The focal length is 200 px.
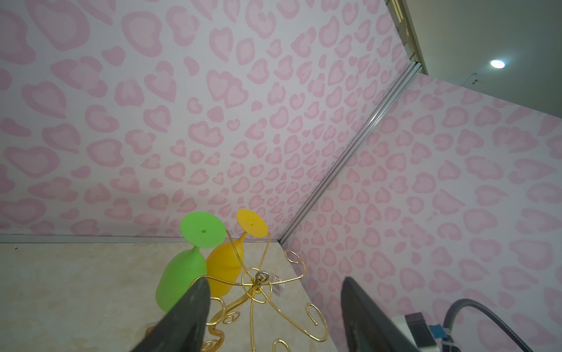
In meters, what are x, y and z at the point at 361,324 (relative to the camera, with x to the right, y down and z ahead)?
(0.033, 0.052, 0.073)

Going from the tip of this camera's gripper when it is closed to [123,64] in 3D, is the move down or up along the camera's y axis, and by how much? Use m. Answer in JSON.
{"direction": "up", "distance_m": 0.261}

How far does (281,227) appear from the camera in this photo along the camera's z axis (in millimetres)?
1017

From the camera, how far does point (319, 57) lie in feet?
1.960

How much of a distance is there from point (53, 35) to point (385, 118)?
98.2 cm

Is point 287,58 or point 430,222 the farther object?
point 430,222

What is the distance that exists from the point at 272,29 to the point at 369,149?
601 mm

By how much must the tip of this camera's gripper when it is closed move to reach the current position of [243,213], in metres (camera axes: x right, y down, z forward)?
(-0.062, 0.023, 0.320)

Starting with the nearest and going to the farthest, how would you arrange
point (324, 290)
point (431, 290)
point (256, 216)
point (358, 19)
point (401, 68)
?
point (256, 216), point (358, 19), point (431, 290), point (401, 68), point (324, 290)

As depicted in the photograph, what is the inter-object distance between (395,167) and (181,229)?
78.5 centimetres

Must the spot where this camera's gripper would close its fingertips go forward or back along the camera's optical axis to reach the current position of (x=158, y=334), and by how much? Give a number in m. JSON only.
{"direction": "back", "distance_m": 0.032}

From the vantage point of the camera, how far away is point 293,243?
1.037 m

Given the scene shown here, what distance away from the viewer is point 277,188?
83.4 cm

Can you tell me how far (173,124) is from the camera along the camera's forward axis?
503 millimetres

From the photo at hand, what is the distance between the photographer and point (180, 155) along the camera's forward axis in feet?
1.824

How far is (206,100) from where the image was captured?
1.674ft

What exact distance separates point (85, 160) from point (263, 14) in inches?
20.62

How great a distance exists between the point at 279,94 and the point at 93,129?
1.524ft

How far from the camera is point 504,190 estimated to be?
567mm

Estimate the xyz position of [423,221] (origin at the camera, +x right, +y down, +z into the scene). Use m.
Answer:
(0.521, 0.148, 0.679)

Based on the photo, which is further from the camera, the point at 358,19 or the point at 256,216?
the point at 358,19

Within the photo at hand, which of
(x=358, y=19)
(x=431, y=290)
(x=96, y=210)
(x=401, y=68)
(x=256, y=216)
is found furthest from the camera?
(x=401, y=68)

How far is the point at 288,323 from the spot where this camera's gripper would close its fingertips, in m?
0.730

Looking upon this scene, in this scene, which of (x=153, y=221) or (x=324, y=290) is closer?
(x=153, y=221)

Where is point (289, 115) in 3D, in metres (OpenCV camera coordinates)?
(0.054, -0.191, 0.662)

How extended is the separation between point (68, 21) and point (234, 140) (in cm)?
38.7

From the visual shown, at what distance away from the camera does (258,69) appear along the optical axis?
0.532 metres
